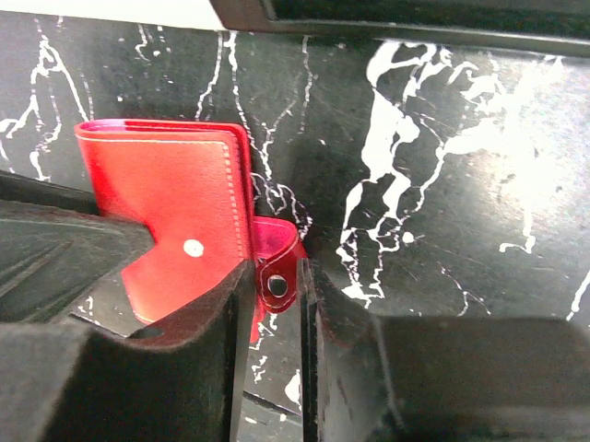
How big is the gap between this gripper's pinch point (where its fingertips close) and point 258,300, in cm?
2.2

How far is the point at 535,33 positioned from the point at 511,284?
9.7cm

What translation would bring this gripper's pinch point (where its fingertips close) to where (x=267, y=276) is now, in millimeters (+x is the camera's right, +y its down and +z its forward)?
(-3, 5, 1)

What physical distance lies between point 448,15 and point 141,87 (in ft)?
0.399

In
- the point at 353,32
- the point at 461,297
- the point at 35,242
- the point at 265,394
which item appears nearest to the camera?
the point at 353,32

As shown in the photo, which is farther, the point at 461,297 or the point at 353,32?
the point at 461,297

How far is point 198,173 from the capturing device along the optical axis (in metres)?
0.139

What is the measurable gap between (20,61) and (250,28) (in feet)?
0.443

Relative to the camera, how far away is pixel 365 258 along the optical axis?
15.6cm

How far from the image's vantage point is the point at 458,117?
0.119 metres

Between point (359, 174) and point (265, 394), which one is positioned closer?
point (359, 174)

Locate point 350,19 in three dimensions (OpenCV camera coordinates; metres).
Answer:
(0.013, -0.049, 0.085)

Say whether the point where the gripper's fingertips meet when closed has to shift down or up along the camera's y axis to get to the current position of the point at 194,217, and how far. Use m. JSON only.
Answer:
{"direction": "up", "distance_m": 0.020}

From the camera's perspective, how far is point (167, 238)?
0.160 meters

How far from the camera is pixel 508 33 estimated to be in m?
0.079

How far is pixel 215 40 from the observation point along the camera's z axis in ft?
0.433

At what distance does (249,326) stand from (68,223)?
78 millimetres

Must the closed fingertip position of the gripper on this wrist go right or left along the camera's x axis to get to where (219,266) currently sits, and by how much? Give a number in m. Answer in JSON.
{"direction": "left", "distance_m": 0.025}

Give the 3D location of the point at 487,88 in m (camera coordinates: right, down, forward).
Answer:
(0.060, -0.043, 0.113)

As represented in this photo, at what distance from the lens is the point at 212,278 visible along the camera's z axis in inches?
6.50

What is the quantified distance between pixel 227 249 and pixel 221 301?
0.063 metres

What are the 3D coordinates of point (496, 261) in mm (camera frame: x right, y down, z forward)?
(77, 14, 139)

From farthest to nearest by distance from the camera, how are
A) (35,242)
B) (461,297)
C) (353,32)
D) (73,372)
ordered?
(461,297), (35,242), (353,32), (73,372)

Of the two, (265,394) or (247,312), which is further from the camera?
(265,394)

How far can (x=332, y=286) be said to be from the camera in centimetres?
10.8

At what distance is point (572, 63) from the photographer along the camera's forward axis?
0.103 metres
